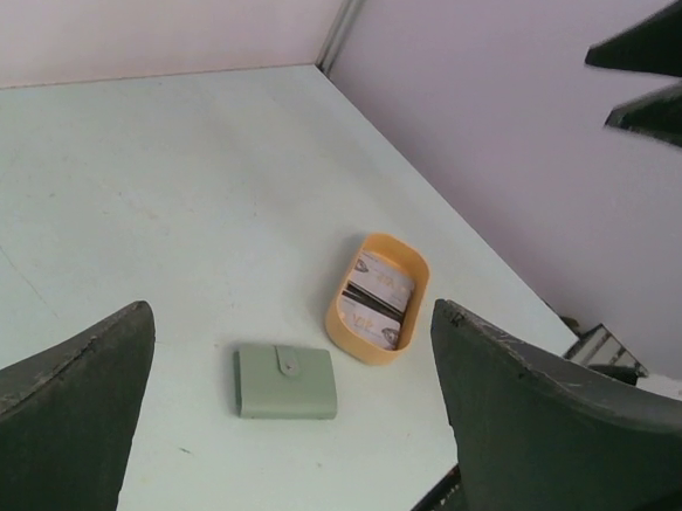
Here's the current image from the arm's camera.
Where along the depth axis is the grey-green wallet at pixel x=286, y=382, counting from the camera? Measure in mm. 519
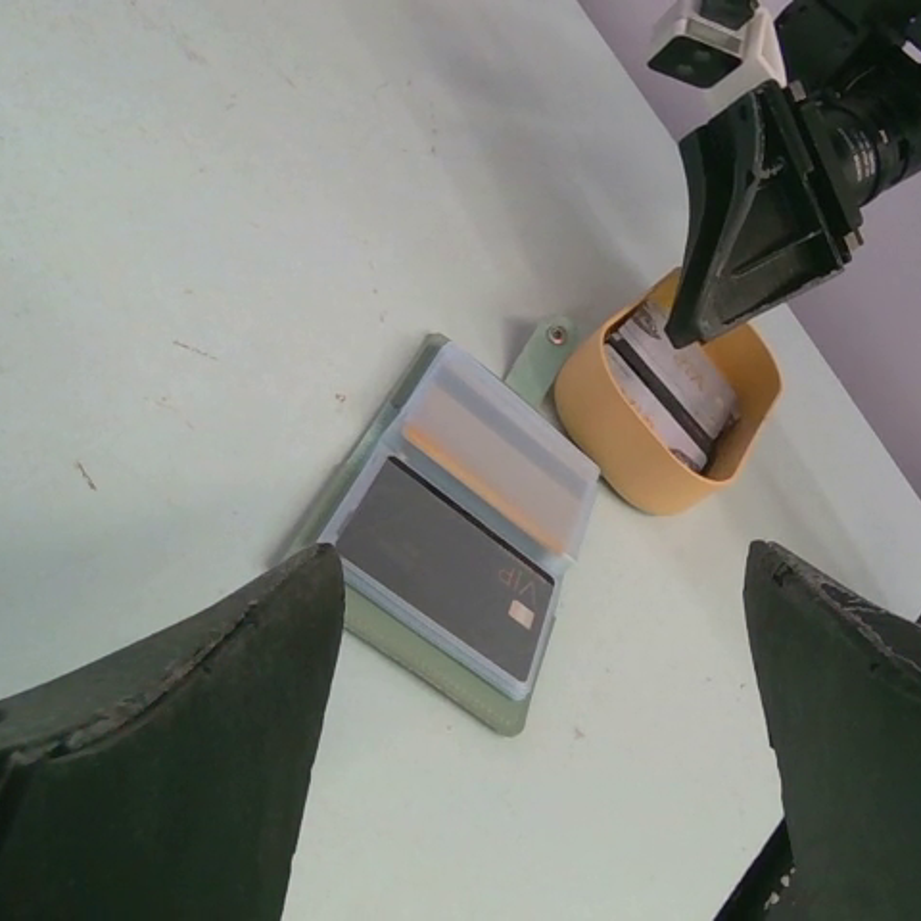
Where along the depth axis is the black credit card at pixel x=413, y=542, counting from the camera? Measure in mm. 299
